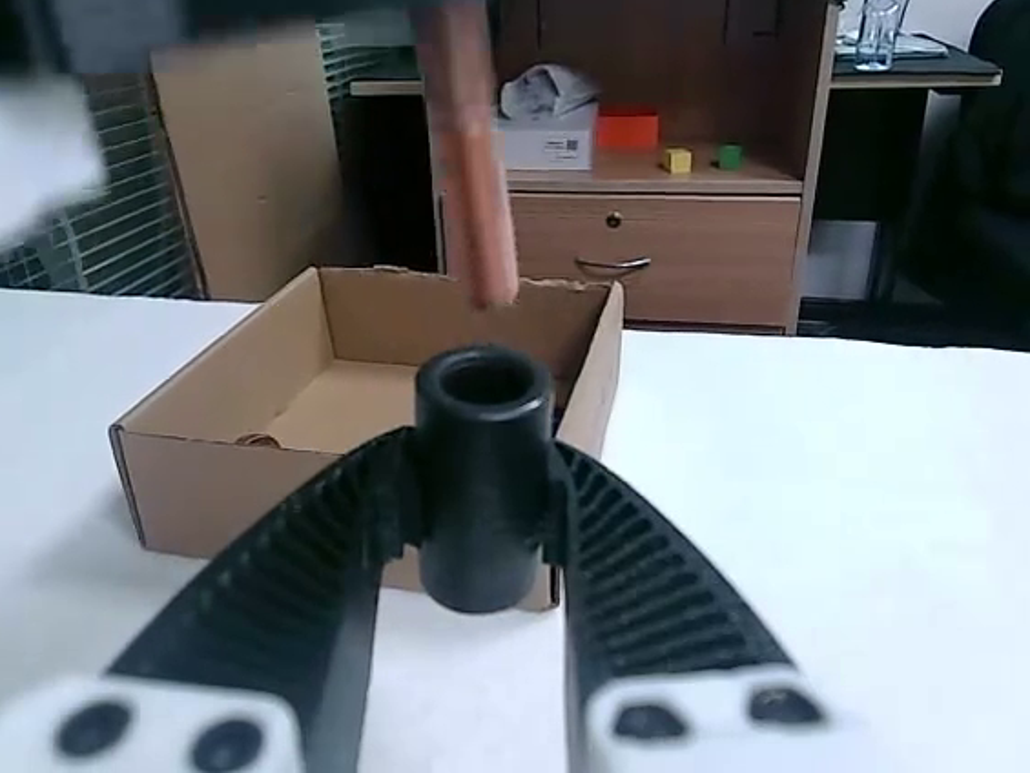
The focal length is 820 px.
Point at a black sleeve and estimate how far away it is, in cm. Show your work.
Pixel: (484, 473)
Opposite edges: (484, 347), (490, 611)
Apparent size = √((490 - 484)² + (611 - 347)²) = 264 px
Real size ≈ 4.3 cm
Depth = focal length × real size / apparent size = 820 × 4.3 / 264 = 13.4 cm
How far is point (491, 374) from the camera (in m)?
0.134
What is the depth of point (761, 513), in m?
0.311
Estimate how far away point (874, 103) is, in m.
1.924
